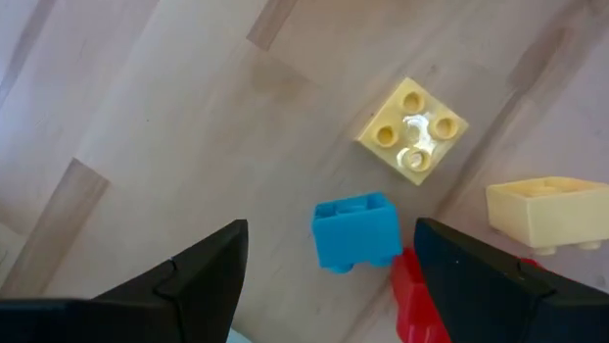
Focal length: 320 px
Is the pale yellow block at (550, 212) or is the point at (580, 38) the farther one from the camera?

The point at (580, 38)

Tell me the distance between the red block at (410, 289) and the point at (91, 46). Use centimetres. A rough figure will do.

Approx. 18cm

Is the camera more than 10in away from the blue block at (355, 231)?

No

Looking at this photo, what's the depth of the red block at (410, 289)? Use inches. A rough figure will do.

Approx. 5in

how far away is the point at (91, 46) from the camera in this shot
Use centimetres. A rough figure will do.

Approx. 15cm

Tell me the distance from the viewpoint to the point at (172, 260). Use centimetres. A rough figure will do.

Approx. 7cm

